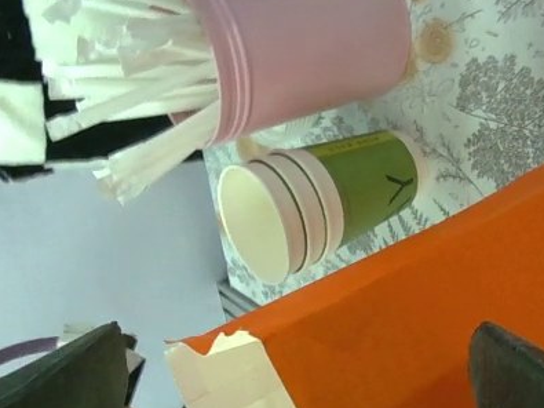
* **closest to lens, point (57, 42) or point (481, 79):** point (481, 79)
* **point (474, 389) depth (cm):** 13.6
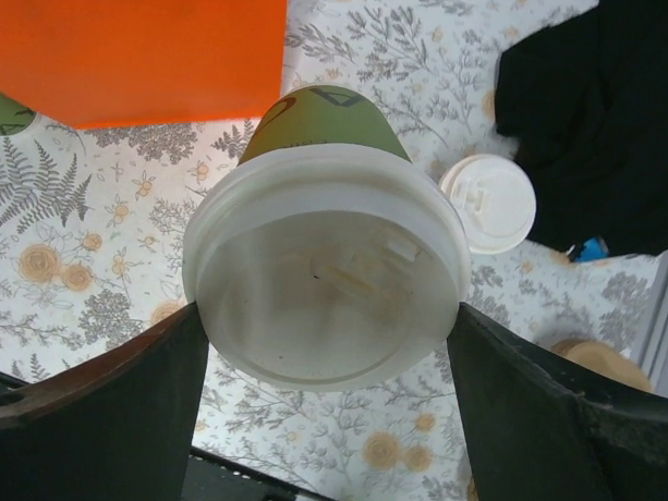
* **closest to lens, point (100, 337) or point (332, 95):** point (332, 95)
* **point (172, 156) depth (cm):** 50.2
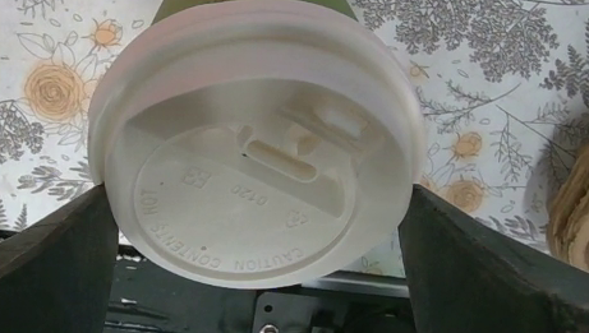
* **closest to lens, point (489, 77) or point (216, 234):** point (216, 234)
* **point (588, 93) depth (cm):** 39.5
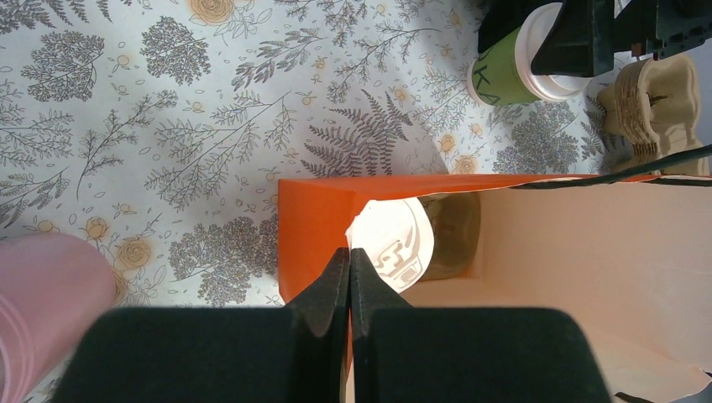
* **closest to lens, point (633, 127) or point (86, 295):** point (86, 295)
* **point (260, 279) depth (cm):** 37.8
